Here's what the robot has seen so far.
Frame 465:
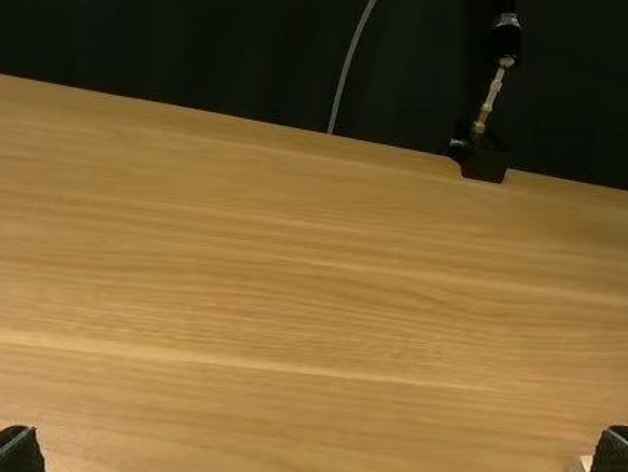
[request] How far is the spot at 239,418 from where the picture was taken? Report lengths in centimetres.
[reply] Depth: 27.9 centimeters.
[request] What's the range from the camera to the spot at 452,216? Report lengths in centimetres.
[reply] The camera is 52.2 centimeters from the spot at 452,216.
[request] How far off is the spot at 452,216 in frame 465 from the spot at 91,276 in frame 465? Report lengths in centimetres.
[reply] About 31.6 centimeters, straight-line.
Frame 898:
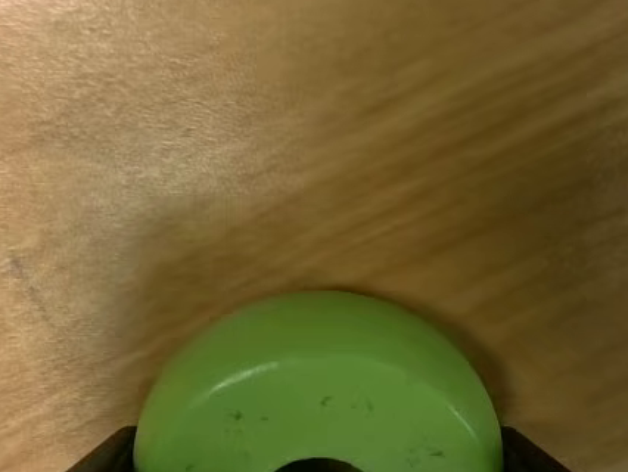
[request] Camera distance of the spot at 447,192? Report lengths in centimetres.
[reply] That's 8.4 centimeters.
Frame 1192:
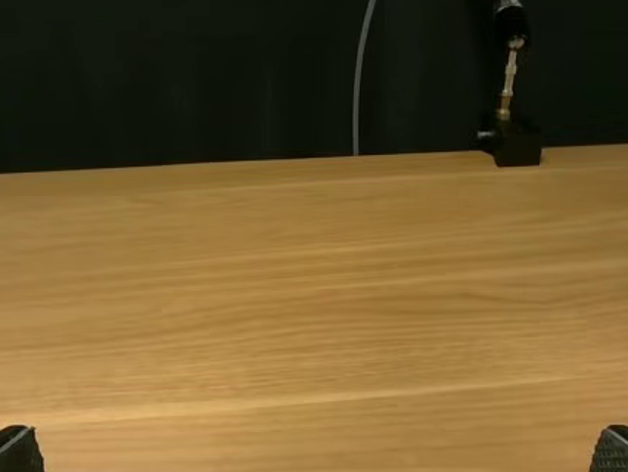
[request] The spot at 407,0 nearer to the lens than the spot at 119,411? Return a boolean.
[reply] false
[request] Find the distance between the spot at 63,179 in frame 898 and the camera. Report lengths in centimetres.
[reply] Looks like 8.3 centimeters.
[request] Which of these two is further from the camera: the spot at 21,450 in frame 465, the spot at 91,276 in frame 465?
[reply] The spot at 91,276 in frame 465 is farther.
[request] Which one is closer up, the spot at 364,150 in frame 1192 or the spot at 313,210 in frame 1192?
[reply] The spot at 313,210 in frame 1192 is in front.
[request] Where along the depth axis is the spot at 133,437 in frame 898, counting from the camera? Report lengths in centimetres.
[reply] 8.5 centimeters, roughly.
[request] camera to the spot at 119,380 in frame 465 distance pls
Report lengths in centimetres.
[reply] 28.2 centimeters from the camera.
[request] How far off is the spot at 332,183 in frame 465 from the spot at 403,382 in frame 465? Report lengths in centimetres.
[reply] approx 23.7 centimeters
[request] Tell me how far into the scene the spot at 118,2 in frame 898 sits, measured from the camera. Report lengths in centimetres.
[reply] Maybe 7.6 centimeters.
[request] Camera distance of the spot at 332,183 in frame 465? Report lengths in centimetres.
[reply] Estimated at 52.2 centimeters.
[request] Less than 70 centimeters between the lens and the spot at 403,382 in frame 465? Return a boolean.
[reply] true
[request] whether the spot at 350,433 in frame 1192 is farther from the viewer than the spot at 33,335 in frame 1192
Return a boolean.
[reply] false
